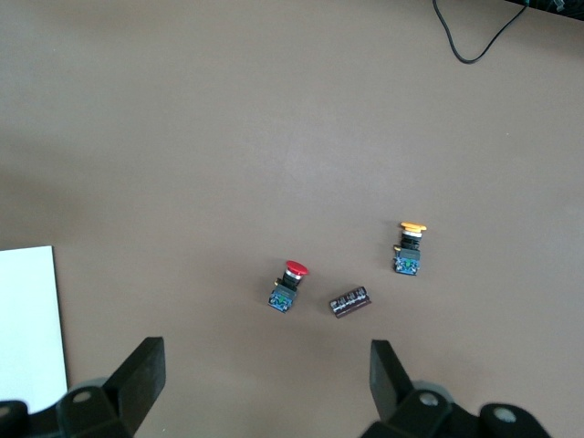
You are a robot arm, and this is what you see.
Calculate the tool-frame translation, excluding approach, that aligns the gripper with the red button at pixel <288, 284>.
6 mm right; 90 mm down
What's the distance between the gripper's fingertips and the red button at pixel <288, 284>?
408 mm
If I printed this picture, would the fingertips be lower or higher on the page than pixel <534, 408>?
higher
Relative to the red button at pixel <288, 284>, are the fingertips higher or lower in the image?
lower
